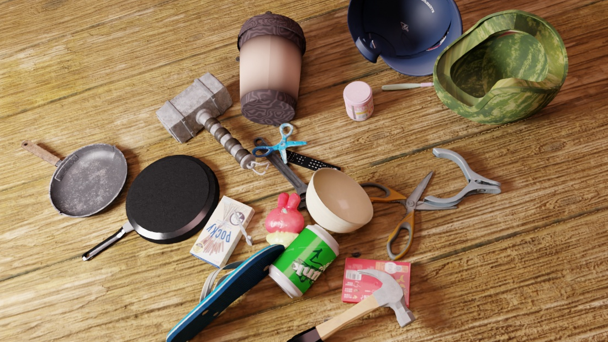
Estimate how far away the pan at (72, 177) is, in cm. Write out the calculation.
Edges: (24, 149), (120, 150)
Actual size parallel to the image plane ≈ 24.0 cm
Size in the image = √((120 - 24)² + (150 - 149)²) = 96 px
Focal length ≈ 510 px
Distance = focal length × actual size / size in the image = 510 × 24.0 / 96 = 127.5 cm
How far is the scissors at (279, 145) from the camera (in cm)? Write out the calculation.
Edges: (256, 156), (292, 124)
Actual size parallel to the image plane ≈ 11.4 cm
Size in the image = √((292 - 256)² + (156 - 124)²) = 48 px
Distance = focal length × actual size / size in the image = 510 × 11.4 / 48 = 121.1 cm
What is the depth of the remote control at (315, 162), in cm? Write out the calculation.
Edges: (286, 152), (340, 170)
Actual size parallel to the image plane ≈ 13.2 cm
Size in the image = √((340 - 286)² + (170 - 152)²) = 57 px
Distance = focal length × actual size / size in the image = 510 × 13.2 / 57 = 118.1 cm
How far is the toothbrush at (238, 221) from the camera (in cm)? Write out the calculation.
Edges: (236, 211), (248, 245)
Actual size parallel to the image plane ≈ 7.3 cm
Size in the image = √((248 - 236)² + (245 - 211)²) = 36 px
Distance = focal length × actual size / size in the image = 510 × 7.3 / 36 = 103.4 cm
